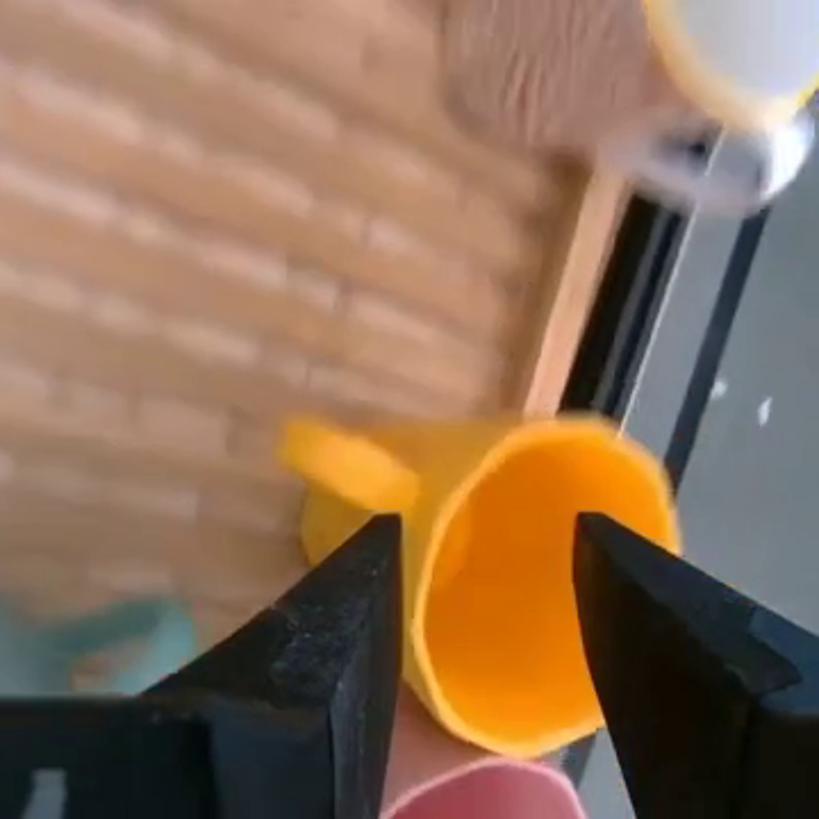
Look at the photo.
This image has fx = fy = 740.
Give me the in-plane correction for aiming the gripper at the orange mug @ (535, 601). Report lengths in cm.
Needs 2.5 cm to the right and 8.7 cm down to point at the orange mug.
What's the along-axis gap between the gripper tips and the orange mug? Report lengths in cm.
About 10.9 cm, forward only.
